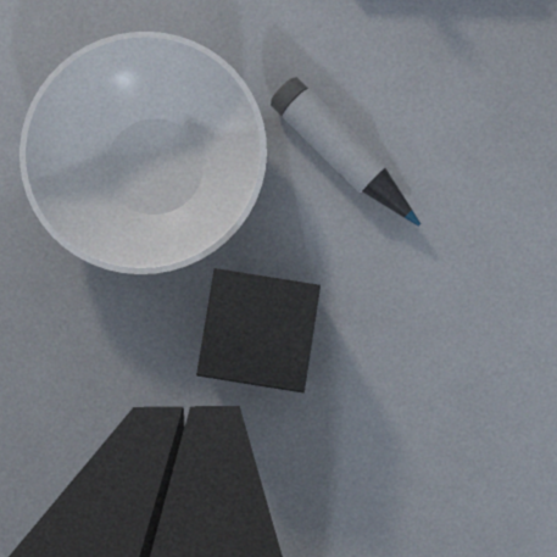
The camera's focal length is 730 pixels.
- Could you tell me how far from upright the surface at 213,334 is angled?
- 90°
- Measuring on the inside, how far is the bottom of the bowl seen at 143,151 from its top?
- 1 in
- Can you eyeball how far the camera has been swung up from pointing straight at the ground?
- 4°
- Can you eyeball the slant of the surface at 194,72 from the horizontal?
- 51°
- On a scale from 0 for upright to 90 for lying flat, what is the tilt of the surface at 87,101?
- 48°
